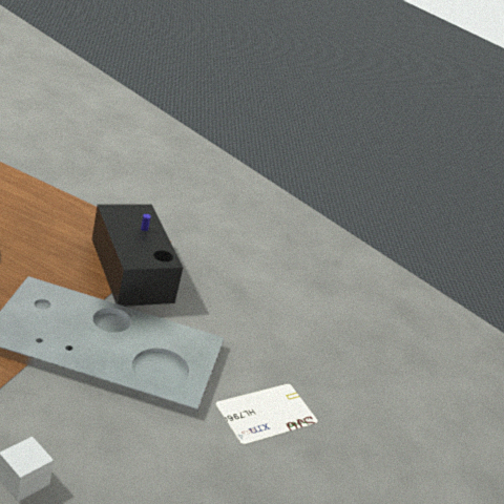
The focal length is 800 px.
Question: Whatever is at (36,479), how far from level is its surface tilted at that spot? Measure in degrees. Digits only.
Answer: 90

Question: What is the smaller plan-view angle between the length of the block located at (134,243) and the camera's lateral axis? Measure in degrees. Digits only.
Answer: 68

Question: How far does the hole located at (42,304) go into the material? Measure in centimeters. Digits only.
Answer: 0.4

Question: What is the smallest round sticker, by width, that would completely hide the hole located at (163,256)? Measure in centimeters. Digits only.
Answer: 2.1

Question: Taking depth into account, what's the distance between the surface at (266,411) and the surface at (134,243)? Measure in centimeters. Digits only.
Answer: 23.0

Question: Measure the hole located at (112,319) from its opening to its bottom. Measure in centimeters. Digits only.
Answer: 0.8

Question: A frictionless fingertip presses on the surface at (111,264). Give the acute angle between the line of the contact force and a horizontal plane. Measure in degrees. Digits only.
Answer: 0

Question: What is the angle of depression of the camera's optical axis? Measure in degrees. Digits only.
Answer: 33

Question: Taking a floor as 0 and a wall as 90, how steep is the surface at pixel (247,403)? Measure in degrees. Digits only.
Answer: 0

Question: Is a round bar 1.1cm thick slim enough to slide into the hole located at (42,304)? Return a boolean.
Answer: true

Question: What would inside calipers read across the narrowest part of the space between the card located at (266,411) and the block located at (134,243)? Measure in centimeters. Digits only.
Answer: 14.4

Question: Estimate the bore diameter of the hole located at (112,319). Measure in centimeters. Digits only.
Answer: 3.8

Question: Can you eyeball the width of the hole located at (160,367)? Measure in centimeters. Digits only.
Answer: 5.4

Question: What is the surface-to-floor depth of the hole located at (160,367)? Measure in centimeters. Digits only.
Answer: 0.5

